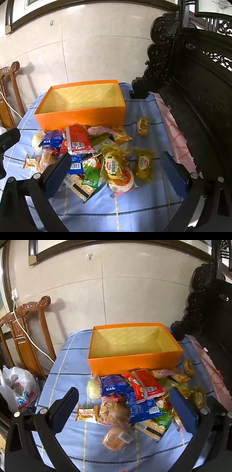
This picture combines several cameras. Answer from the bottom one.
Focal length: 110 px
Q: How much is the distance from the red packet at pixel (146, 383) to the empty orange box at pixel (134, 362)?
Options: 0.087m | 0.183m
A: 0.087m
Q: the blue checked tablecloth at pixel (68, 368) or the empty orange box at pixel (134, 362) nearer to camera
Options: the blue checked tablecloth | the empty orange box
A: the empty orange box
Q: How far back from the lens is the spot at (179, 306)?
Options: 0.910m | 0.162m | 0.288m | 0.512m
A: 0.512m
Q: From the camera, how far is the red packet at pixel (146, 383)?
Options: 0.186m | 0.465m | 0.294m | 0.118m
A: 0.294m
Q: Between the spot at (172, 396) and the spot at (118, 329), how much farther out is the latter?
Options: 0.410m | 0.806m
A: 0.410m
